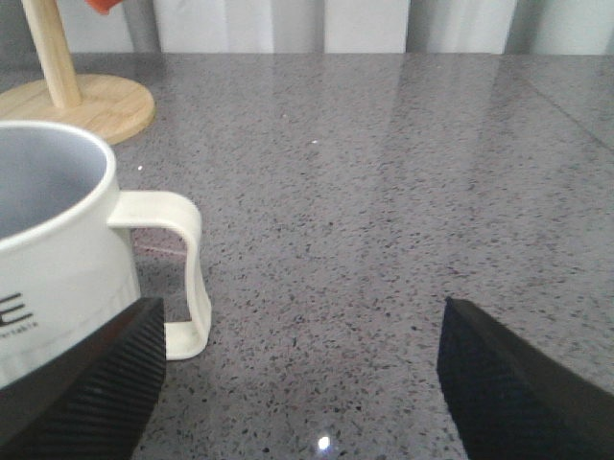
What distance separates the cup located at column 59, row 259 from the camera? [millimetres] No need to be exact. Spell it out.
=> one hundred thirty-eight millimetres
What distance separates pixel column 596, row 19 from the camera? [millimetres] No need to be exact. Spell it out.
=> five hundred forty-three millimetres
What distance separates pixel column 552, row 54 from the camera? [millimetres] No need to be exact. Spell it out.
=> five hundred seventy-three millimetres
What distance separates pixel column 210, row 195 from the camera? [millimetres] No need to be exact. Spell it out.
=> three hundred eleven millimetres
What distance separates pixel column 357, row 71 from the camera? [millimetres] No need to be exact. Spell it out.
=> four hundred ninety-eight millimetres
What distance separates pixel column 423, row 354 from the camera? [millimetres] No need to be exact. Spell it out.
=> two hundred eighteen millimetres
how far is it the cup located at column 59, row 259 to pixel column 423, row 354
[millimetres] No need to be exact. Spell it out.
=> one hundred fifty-seven millimetres
